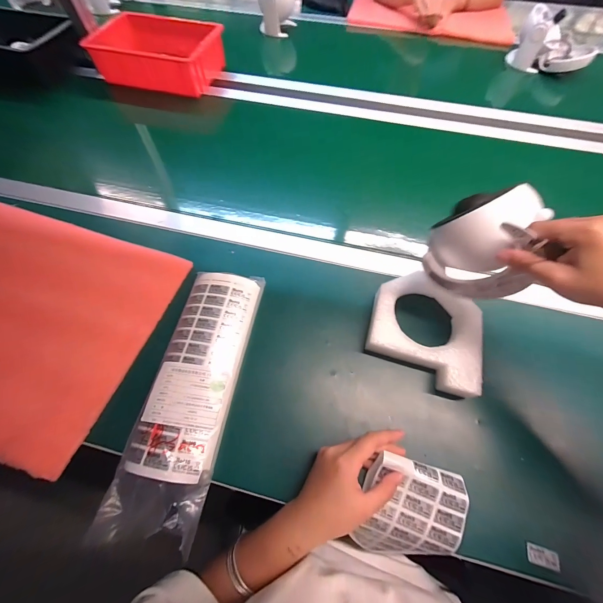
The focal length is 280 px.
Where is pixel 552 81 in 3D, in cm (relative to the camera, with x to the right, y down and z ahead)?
(70.8, -62.2, 77.9)

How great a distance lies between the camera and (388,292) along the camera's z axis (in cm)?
40.7

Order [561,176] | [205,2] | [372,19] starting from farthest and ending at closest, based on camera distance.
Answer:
1. [205,2]
2. [372,19]
3. [561,176]

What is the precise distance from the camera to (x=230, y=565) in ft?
0.99

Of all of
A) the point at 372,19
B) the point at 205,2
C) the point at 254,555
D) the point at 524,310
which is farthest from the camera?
the point at 205,2

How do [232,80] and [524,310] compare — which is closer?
[524,310]

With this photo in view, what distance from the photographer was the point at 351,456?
0.29 meters

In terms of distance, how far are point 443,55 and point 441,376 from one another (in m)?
1.07

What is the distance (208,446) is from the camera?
1.099 ft

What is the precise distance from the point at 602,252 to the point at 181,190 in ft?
3.93

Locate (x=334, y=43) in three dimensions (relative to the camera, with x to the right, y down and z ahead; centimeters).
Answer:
(11.3, -89.5, 95.6)

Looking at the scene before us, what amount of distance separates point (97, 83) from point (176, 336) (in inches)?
35.84

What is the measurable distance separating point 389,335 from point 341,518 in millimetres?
215

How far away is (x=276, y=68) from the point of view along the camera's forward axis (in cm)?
100.4

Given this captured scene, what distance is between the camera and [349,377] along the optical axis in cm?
38.8

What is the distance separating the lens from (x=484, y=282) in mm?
333

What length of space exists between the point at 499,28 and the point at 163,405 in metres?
1.38

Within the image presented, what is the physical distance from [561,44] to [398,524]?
1224 millimetres

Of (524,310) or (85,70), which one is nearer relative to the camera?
(524,310)

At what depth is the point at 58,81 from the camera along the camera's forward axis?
775 mm

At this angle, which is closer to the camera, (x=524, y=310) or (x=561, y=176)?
(x=524, y=310)

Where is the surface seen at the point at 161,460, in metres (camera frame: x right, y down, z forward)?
(-0.160, 0.181, 0.314)

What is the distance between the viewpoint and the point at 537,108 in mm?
837
